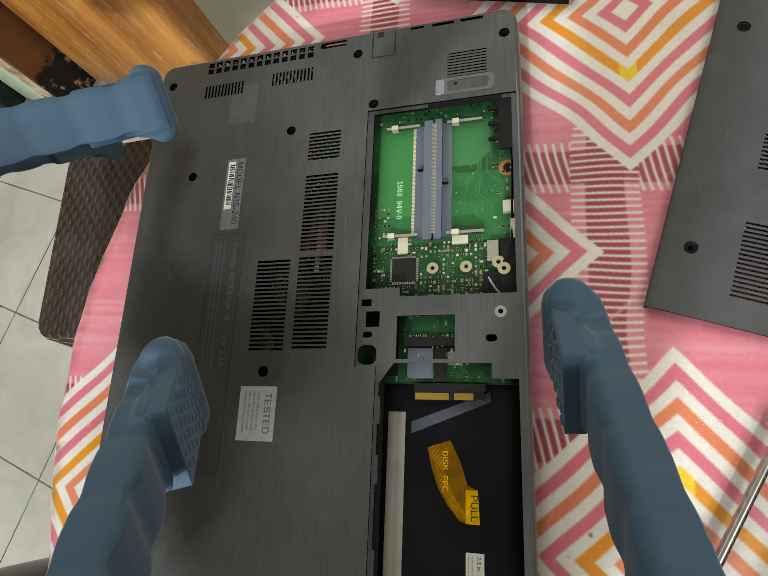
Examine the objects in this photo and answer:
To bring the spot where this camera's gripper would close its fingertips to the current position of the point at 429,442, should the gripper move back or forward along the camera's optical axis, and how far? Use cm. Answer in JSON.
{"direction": "forward", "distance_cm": 11.2}

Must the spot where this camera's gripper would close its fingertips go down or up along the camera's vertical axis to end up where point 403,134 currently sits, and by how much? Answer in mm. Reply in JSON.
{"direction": "up", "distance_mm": 117}

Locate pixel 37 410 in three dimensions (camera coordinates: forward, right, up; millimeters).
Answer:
(1271, -810, -286)

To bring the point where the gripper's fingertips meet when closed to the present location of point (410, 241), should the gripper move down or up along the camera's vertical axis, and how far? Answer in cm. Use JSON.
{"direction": "up", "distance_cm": 4.8}

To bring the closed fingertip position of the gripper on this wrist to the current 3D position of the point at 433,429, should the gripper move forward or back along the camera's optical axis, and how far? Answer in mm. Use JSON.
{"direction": "forward", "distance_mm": 113}

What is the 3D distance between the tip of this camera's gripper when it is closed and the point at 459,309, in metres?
0.124

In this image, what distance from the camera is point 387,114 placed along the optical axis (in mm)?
339

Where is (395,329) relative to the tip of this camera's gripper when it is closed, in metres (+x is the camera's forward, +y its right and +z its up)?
(0.122, 0.011, -0.002)

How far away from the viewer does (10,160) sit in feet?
0.750

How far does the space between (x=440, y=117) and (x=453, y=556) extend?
0.248m

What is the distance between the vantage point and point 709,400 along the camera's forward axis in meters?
0.267

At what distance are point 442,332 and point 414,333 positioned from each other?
16 mm

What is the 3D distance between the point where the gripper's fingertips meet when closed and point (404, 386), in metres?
0.129

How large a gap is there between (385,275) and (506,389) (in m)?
0.094

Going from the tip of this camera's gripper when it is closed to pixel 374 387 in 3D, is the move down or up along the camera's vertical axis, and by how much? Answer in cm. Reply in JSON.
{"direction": "down", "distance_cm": 3.2}

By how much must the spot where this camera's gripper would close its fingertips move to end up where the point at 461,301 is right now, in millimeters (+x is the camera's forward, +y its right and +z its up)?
(116, 46, 14)

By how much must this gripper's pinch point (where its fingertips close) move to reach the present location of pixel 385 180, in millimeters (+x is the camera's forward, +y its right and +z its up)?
(160, 5, 87)

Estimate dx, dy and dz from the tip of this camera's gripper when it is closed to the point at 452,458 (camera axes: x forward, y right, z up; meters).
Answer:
(0.106, 0.040, -0.067)

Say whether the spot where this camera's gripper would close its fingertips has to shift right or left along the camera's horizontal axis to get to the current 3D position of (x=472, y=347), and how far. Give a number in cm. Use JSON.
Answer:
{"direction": "right", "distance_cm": 5.1}

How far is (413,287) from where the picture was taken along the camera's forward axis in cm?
31.1
